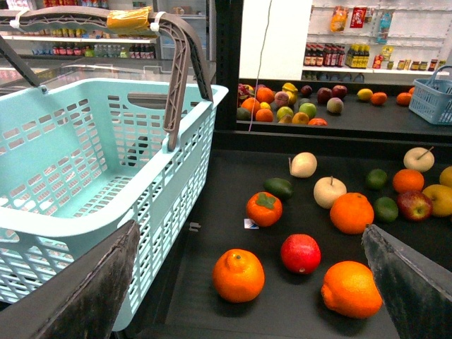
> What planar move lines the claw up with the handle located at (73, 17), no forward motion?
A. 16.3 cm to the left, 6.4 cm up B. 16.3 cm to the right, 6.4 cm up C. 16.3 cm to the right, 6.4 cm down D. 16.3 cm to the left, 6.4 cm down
A
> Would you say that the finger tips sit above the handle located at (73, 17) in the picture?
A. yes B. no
B
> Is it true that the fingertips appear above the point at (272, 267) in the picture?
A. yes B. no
A
